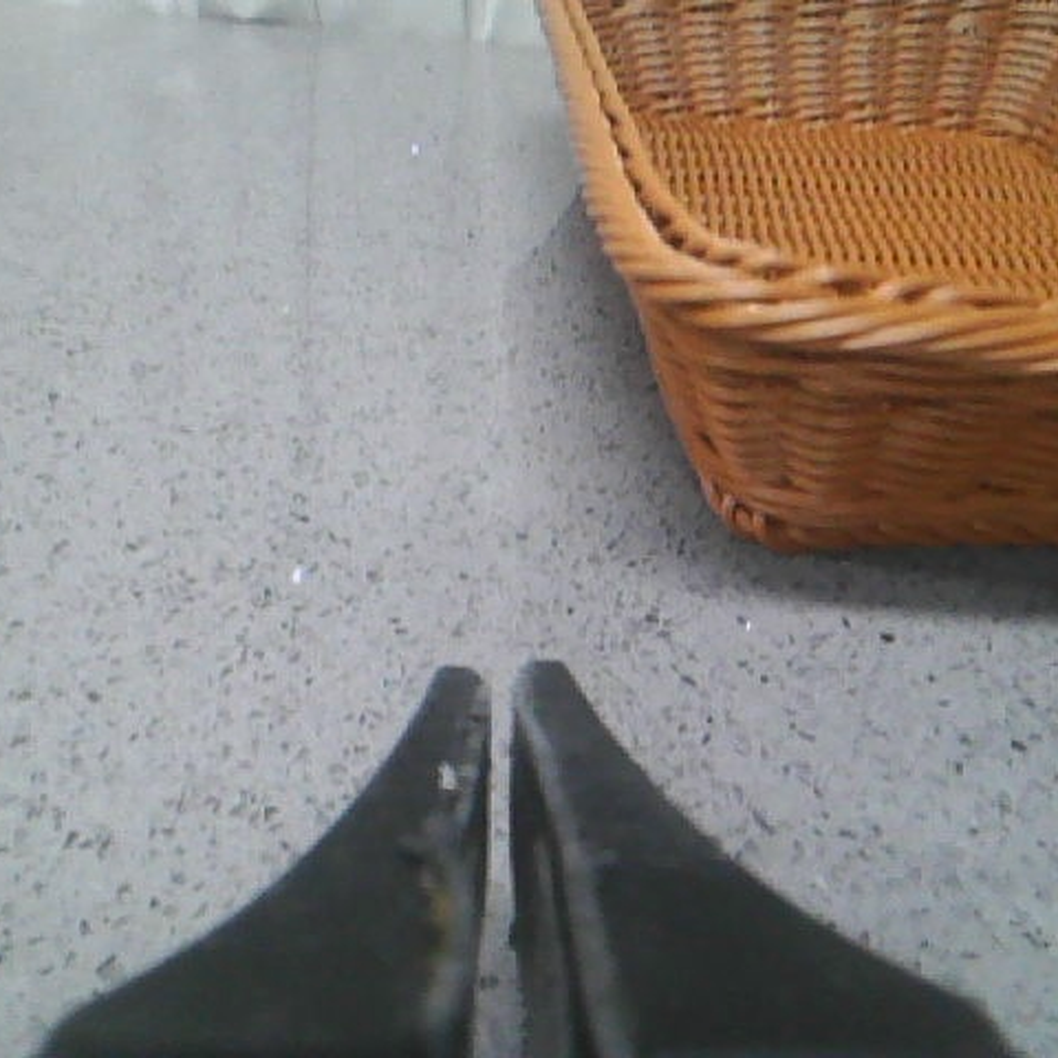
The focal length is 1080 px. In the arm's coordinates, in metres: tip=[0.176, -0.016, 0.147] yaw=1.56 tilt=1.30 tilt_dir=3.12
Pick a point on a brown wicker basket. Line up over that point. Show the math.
Brown wicker basket: at (902, 225)
Going straight down, the gripper lands at: (458, 1012)
Gap right in the image ~ 0.140 m
Gap up in the image ~ 0.276 m
Image right, in the arm's axes = (cos(yaw), sin(yaw)) = (cos(1.56), sin(1.56)) = (0.011, 1.000)
Image up, in the arm's axes = (-sin(yaw), cos(yaw)) = (-1.000, 0.011)
Move = gap right * image right + gap up * image up = 0.140 * (0.011, 1.000) + 0.276 * (-1.000, 0.011) = (-0.274, 0.143) m
Target = tip + move = (0.176, -0.016) + (-0.274, 0.143) = (-0.098, 0.127) m
Length of the move = sqrt((-0.274)**2 + 0.143**2) = 0.309 m
Already lined up (within 0.02 m)? 0.309 >= 0.02, so no
